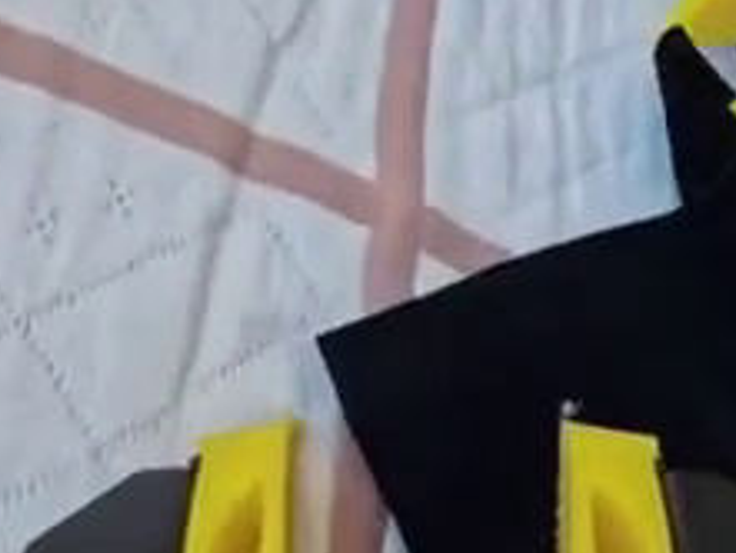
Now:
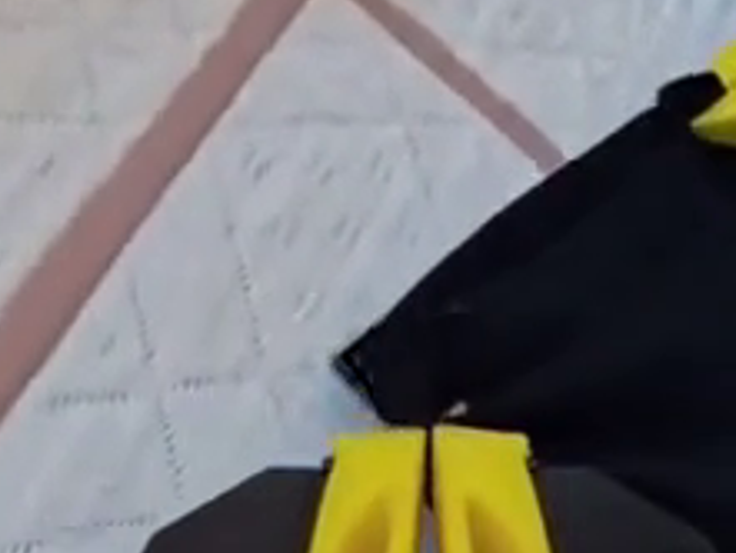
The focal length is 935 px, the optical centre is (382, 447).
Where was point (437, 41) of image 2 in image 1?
out of view
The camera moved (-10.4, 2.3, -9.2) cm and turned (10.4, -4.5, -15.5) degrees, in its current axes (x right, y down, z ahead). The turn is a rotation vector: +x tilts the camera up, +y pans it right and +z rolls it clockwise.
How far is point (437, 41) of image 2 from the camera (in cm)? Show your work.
In image 1: out of view, so can't triangulate
Depth by eye ≈ 28.3 cm
